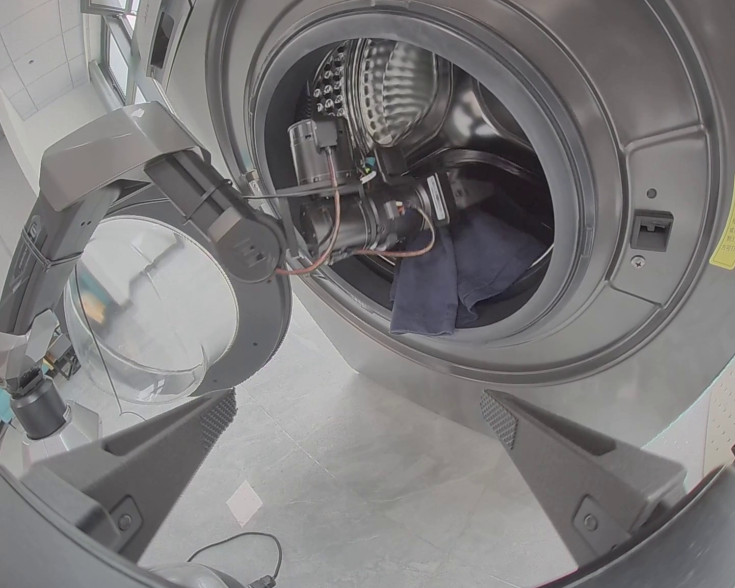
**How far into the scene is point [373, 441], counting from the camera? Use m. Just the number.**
0.545

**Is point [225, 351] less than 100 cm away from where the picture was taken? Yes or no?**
yes

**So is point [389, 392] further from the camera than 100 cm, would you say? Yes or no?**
no

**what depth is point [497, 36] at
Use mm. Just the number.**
78

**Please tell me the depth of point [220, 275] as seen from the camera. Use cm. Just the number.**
34.3

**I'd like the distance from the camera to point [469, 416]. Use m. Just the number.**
0.435

